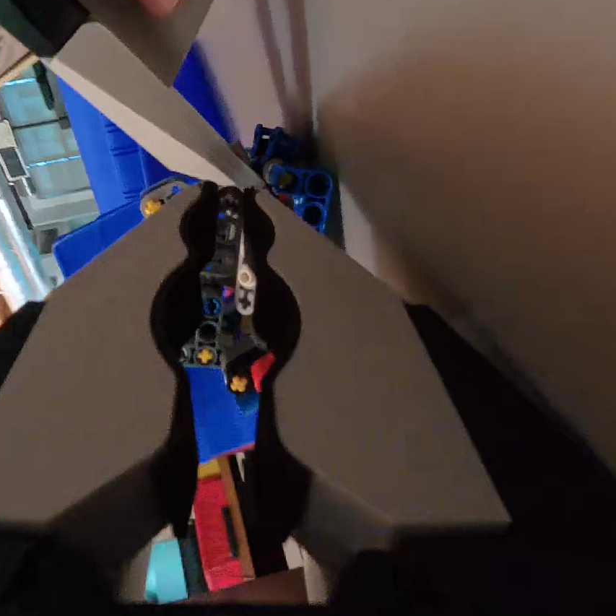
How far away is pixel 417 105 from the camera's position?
9.9 cm

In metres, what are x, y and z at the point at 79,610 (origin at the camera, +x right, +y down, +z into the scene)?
(-0.021, 0.027, 0.053)

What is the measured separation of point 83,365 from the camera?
8.2cm

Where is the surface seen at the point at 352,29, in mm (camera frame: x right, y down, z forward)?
(8, -58, 117)

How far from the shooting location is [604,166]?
64mm

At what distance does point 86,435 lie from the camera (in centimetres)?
7.2

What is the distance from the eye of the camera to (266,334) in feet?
0.345

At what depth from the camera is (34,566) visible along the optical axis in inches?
2.37

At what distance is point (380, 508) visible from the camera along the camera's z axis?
70 mm

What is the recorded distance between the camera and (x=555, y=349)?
0.082 meters

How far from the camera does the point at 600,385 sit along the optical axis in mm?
75
